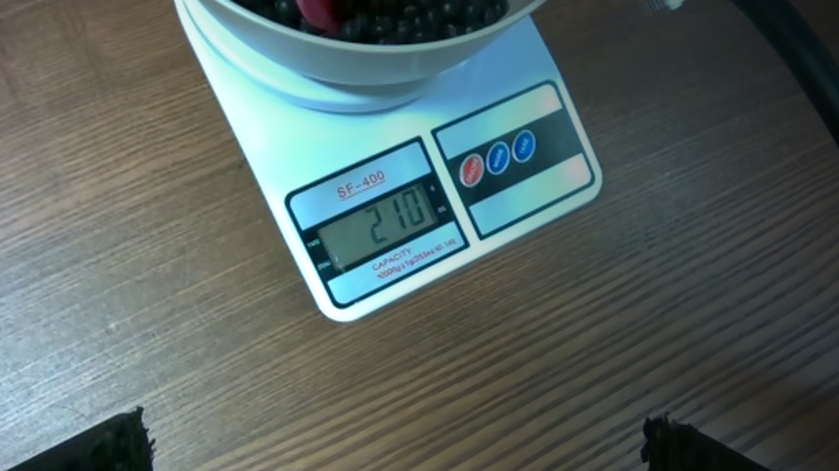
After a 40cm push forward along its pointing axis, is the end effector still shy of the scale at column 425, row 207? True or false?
False.
